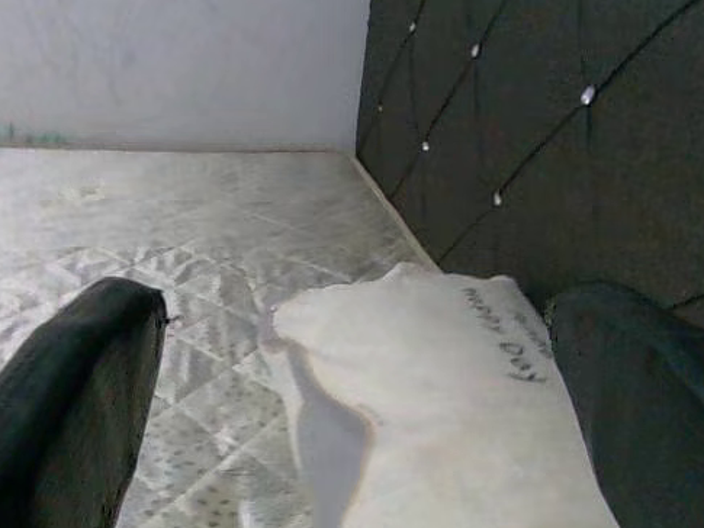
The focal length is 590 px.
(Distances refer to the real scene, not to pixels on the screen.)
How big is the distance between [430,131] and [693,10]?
521 millimetres

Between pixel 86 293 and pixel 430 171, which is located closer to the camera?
pixel 86 293

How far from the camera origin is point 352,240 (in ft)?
3.46

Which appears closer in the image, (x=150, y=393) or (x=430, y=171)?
(x=150, y=393)

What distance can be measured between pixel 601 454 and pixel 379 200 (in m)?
1.13

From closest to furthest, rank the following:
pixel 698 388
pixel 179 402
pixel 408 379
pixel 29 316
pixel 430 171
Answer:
pixel 698 388
pixel 408 379
pixel 179 402
pixel 29 316
pixel 430 171

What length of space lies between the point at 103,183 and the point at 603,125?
0.92 metres

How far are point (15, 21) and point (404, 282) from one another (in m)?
1.05

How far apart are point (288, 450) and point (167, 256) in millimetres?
440

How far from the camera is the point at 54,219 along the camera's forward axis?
1002 millimetres

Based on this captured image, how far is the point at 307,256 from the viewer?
0.99 metres

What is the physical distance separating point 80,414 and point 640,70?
2.046 ft

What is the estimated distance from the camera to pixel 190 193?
3.792 ft

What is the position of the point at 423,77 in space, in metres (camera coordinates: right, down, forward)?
(0.123, -0.325, 1.039)

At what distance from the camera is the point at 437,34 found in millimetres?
978

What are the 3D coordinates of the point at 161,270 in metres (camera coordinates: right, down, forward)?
(-0.295, 0.010, 0.902)

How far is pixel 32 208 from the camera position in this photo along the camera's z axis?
1.03 m

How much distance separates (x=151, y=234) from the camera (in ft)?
3.28

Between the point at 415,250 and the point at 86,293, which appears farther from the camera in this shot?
the point at 415,250

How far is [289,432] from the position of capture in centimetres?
65.5

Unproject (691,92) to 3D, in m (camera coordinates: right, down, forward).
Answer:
(0.287, -0.146, 0.520)

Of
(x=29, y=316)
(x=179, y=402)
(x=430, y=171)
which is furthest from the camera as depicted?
(x=430, y=171)

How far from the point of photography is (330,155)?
1.40m
